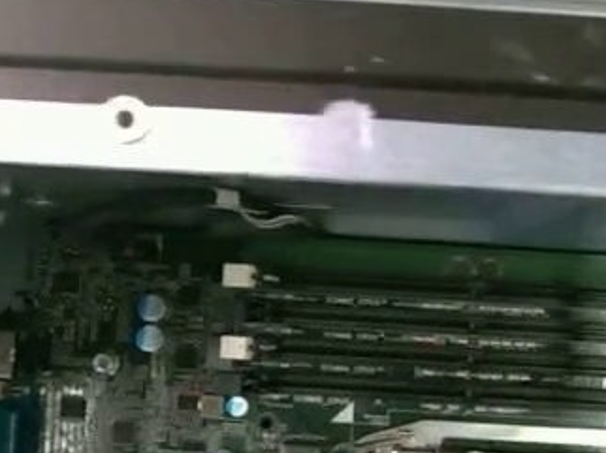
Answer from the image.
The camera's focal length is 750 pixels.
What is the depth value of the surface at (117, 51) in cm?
8.0
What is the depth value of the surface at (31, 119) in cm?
8.1
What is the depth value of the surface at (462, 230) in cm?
20.5
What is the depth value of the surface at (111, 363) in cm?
22.3
